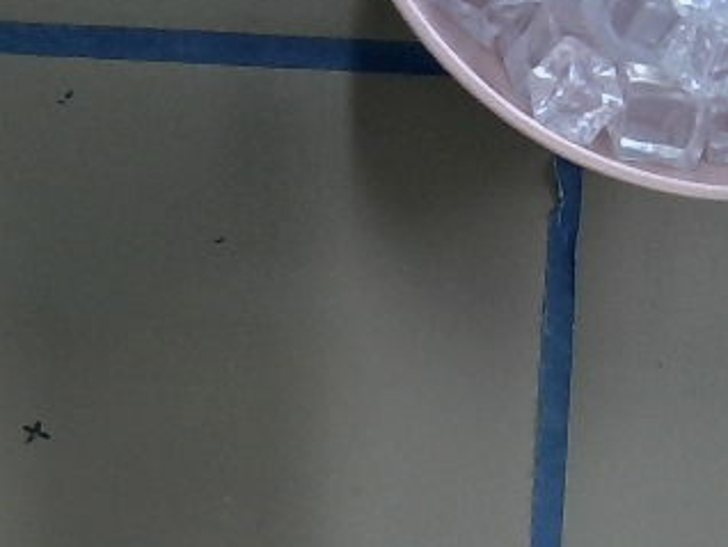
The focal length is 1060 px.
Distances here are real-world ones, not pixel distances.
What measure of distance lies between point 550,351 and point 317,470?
0.279 ft

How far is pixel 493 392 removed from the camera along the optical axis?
13.32 inches

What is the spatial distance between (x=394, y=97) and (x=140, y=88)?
0.080 m

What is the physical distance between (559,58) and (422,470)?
0.455 ft

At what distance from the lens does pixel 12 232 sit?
351 mm

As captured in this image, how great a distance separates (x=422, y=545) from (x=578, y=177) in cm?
13.0

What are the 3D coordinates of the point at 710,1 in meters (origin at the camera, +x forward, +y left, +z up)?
(0.279, -0.092, 0.072)

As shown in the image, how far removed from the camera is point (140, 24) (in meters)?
0.347

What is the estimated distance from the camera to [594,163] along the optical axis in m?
0.253

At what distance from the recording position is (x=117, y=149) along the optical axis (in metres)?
0.348

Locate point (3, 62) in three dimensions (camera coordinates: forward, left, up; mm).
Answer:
(351, 113, 66)

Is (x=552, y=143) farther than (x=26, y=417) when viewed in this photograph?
No

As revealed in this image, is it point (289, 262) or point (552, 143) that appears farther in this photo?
point (289, 262)

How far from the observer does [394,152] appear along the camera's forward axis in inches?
13.43

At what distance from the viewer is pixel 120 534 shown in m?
0.348

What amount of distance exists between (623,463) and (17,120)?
0.223 m

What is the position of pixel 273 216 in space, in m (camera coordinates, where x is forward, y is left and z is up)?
(0.344, 0.029, 0.018)

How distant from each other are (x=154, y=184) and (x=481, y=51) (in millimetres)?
122

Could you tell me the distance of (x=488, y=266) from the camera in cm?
33.9

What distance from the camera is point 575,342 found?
336mm
